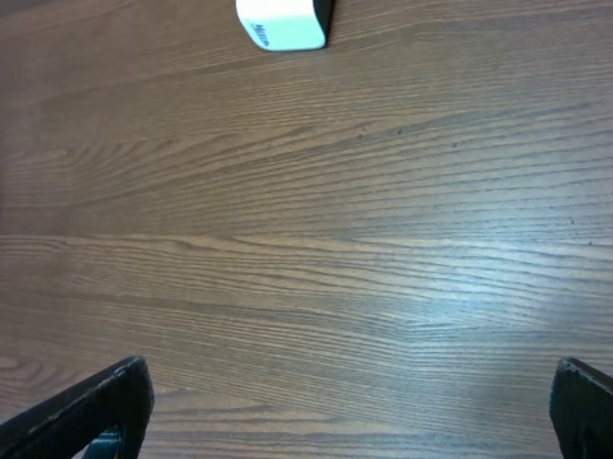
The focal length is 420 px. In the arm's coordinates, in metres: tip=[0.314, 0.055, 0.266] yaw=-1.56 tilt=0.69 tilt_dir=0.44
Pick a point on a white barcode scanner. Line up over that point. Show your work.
White barcode scanner: at (285, 24)
Going straight down, the gripper lands at: (454, 328)
Gap right in the image ≈ -0.155 m
Gap up in the image ≈ 0.303 m
Image right, in the arm's axes = (cos(yaw), sin(yaw)) = (cos(-1.56), sin(-1.56)) = (0.011, -1.000)
Image up, in the arm's axes = (-sin(yaw), cos(yaw)) = (1.000, 0.011)
Move = gap right × image right + gap up × image up = -0.155 × (0.011, -1.000) + 0.303 × (1.000, 0.011) = (0.301, 0.158) m
Goal = tip + move = (0.314, 0.055) + (0.301, 0.158) = (0.615, 0.213) m
Distance to move = √(0.301² + 0.158²) = 0.340 m
Already lined up (within 0.02 m)? 0.340 ≥ 0.02, so no
